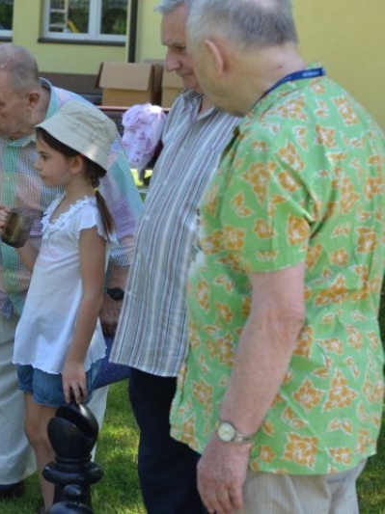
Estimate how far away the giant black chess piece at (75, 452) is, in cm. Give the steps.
Edges: (73, 404), (72, 513)
Actual size ~ 28.5 cm
Size in the image = sqrt((73 - 72)**2 + (513 - 404)**2) = 109 px
Focal length ~ 1720 px
Depth = focal length * actual size / size in the image = 1720 * 28.5 / 109 = 449.7 cm
